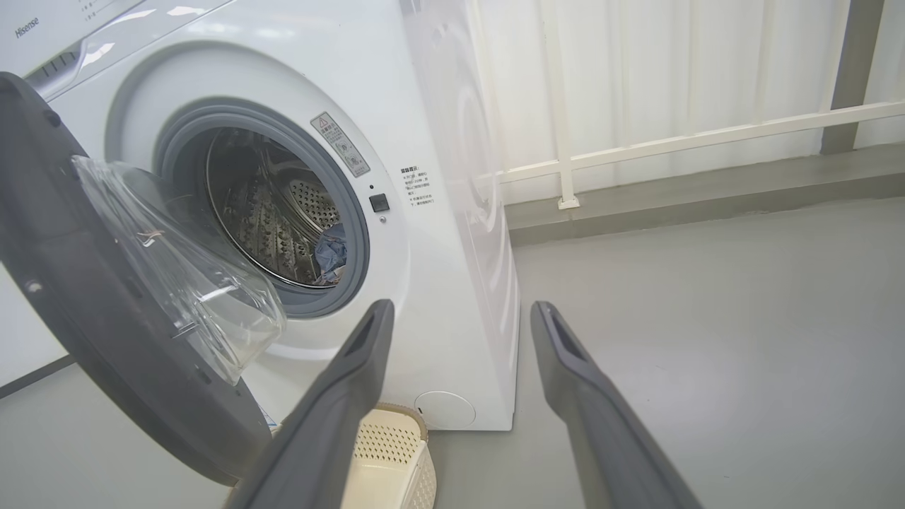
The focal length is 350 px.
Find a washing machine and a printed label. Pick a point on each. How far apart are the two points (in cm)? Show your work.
Washing machine: pixel (193, 85), depth ≈ 39.5 cm
Printed label: pixel (322, 122), depth ≈ 38.9 cm
Difference across the image ≈ 16.2 cm
Depth difference = 39.5 - 38.9 = 0.6 cm
Distance = sqrt(difference across the image^2 + depth difference^2) = sqrt(16.2^2 + 0.6^2) = 16.2 cm
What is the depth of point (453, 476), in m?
0.539
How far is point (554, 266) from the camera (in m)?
1.008
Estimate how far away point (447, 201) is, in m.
0.390
